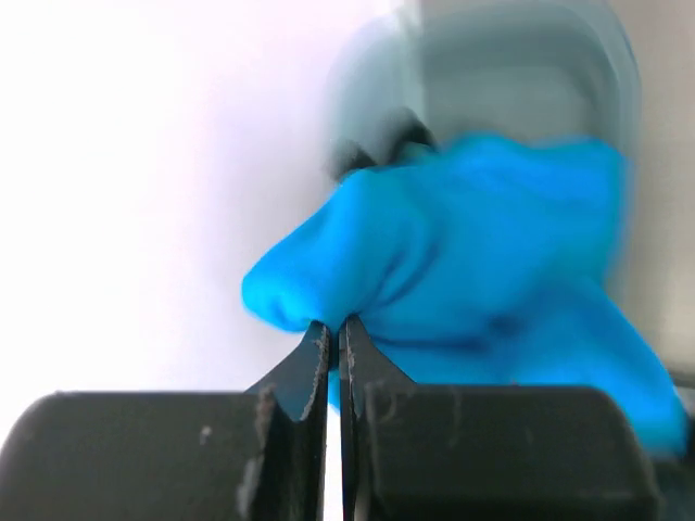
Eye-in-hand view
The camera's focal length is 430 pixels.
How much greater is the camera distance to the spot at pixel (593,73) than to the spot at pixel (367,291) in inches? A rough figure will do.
Something like 7 inches.
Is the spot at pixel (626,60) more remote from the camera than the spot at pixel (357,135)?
no
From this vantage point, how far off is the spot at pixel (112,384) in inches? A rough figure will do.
It's roughly 11 inches from the lens.
